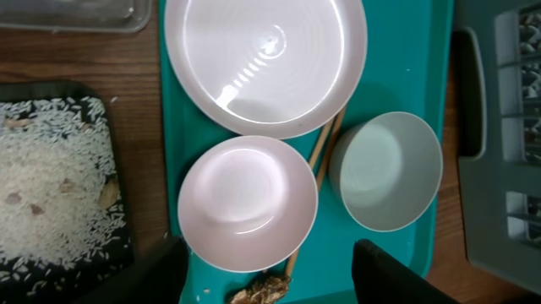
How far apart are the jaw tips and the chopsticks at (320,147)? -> ~20.1 cm
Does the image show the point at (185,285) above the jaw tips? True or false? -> False
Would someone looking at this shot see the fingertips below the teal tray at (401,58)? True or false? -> True
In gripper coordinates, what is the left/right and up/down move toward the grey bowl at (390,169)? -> 13.9 cm to the right, then 8.5 cm down
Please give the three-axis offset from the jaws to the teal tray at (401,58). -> 14.6 cm to the right, then 3.3 cm up, then 25.0 cm forward
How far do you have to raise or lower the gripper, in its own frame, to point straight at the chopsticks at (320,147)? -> 4.8 cm down
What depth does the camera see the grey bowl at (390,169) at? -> ~31.8 cm
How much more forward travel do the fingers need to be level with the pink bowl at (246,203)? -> ~15.3 cm
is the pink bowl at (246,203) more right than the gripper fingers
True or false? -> False
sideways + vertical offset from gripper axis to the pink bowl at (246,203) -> 2.4 cm to the left, then 9.3 cm down
